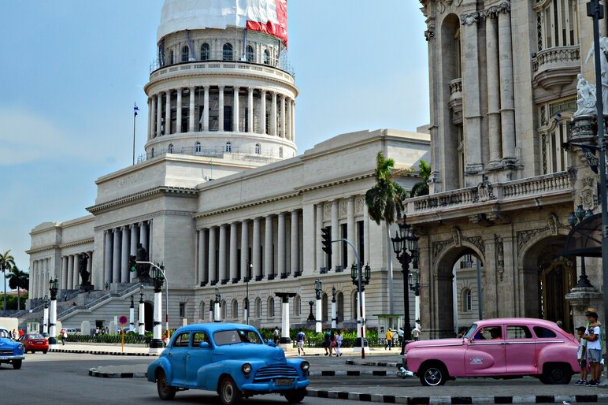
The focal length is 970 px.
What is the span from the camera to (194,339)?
70.1ft

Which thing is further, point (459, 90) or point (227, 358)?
point (459, 90)

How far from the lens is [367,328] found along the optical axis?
248 ft

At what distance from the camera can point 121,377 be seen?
103 feet

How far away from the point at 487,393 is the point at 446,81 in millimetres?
27695

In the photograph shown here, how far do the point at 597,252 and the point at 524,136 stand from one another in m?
12.1

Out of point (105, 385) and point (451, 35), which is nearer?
point (105, 385)

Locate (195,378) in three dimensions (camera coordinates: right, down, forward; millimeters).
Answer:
(-2313, 3763, 20978)

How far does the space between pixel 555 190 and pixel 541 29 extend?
29.7ft

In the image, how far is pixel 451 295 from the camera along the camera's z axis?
44.5m

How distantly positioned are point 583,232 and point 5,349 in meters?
21.8

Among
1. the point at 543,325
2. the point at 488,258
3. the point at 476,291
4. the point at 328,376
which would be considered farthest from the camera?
the point at 476,291

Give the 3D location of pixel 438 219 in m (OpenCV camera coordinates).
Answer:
(5.98, 0.75, 43.22)

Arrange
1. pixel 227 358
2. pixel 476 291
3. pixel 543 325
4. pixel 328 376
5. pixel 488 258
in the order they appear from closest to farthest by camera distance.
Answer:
pixel 227 358 < pixel 543 325 < pixel 328 376 < pixel 488 258 < pixel 476 291

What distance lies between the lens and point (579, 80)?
3689 centimetres

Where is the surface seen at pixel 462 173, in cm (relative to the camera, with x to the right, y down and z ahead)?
(771, -140, 4707)

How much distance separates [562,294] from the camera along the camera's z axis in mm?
46129

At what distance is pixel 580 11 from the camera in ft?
131

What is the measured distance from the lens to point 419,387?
81.9 feet

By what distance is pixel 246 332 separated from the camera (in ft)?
69.9

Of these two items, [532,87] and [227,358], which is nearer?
[227,358]

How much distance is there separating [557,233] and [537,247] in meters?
1.77

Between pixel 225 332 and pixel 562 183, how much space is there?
20.1 metres
